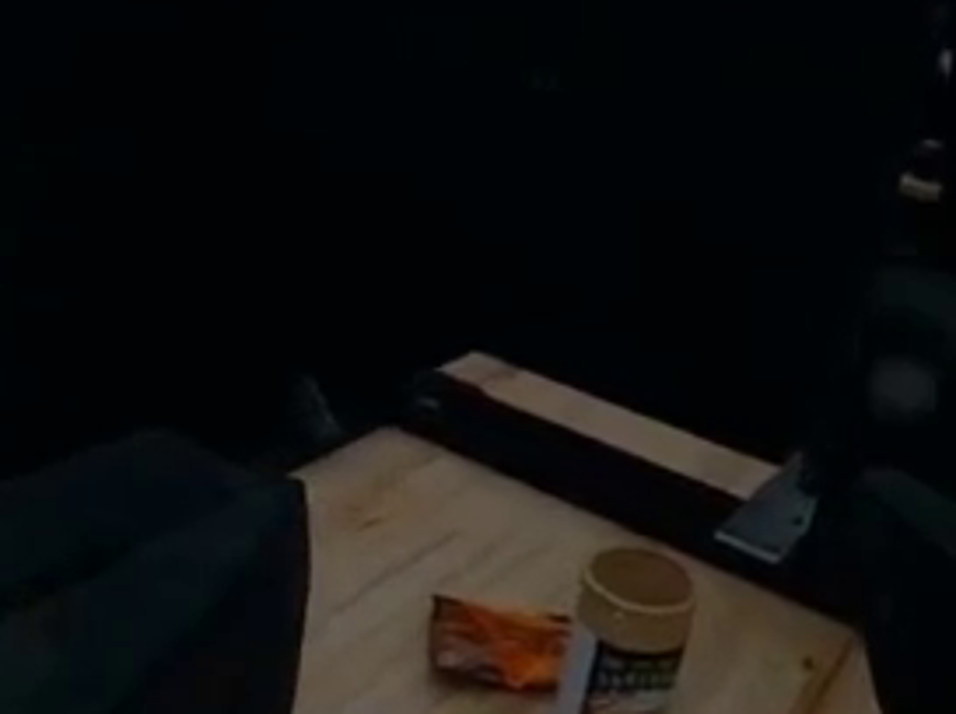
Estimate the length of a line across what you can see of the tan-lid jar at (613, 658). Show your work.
Physical span ≈ 5.6 cm
Edges: (568, 650), (682, 671)
Span in the image = sqrt((682 - 568)^2 + (671 - 650)^2) = 116 px
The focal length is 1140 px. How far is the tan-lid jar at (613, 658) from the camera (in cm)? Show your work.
Distance = focal length * physical span / span in the image = 1140 * 5.6 / 116 = 55.0 cm
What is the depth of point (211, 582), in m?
0.080
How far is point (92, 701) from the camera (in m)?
0.063
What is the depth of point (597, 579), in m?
0.569
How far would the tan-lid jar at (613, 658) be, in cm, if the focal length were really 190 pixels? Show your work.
Distance = focal length * physical span / span in the image = 190 * 5.6 / 116 = 9.2 cm
